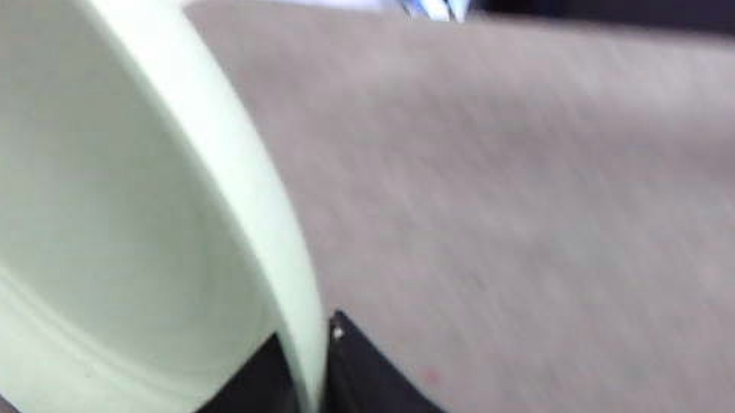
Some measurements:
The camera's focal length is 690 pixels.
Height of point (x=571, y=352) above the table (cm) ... 0.0
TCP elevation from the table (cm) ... 30.7
